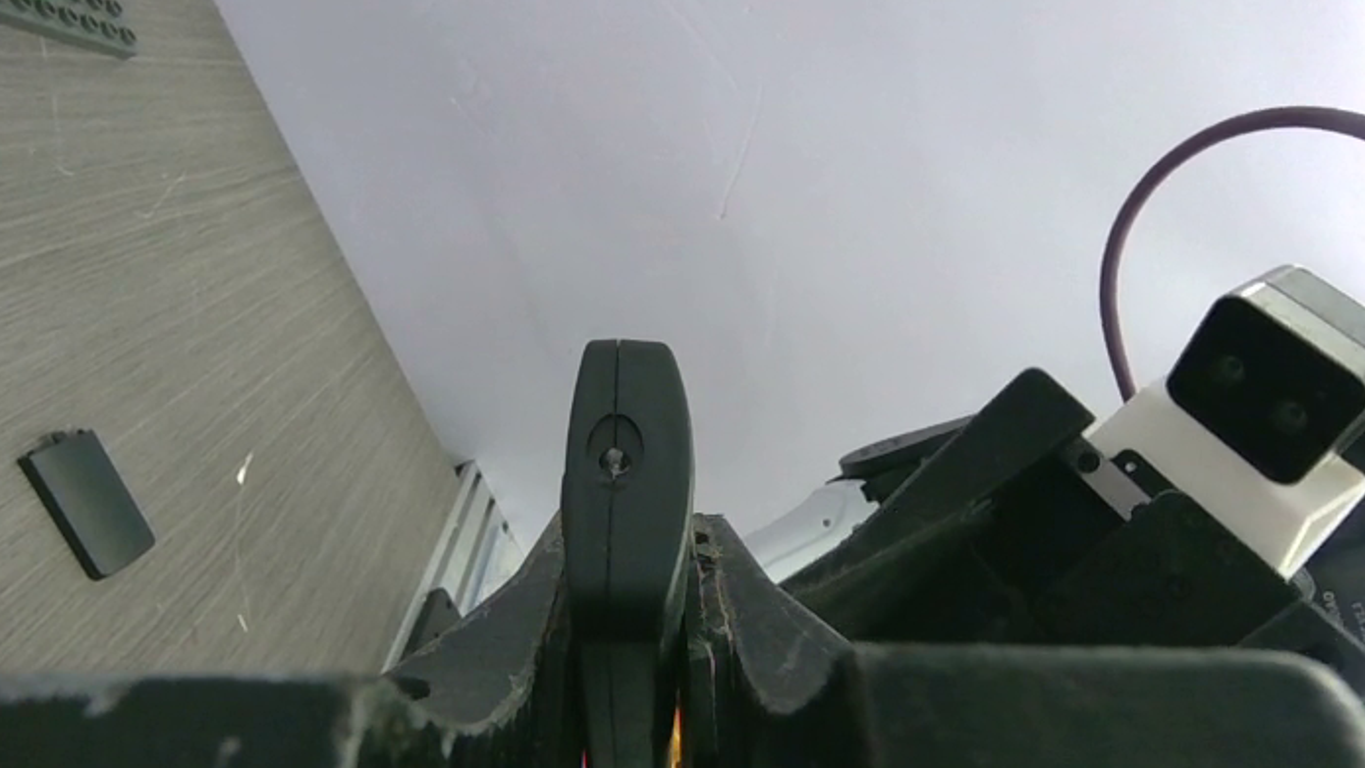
the flat black cover max extent = 60mm.
the flat black cover distance to camera = 339mm.
width across the flat black cover = 33mm.
